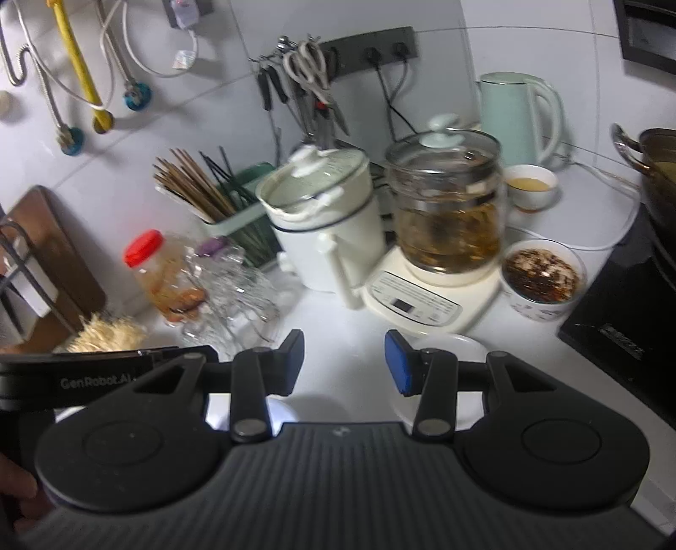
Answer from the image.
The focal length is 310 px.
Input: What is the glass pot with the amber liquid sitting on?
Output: A cream-coloured electric base
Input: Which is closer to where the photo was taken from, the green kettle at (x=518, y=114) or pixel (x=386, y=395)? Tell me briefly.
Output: Pixel (x=386, y=395) is in front.
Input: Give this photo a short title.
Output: Gripper over a kitchen counter
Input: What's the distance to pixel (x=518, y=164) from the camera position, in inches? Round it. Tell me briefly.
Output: Somewhere near 22 inches.
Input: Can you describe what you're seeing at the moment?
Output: A black gripper is held over a white kitchen counter with a glass pot on an electric base, a lidded white pot, bowls, jars and chopsticks against a tiled wall.
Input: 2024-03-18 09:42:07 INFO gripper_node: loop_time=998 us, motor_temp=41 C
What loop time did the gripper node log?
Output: 998 us
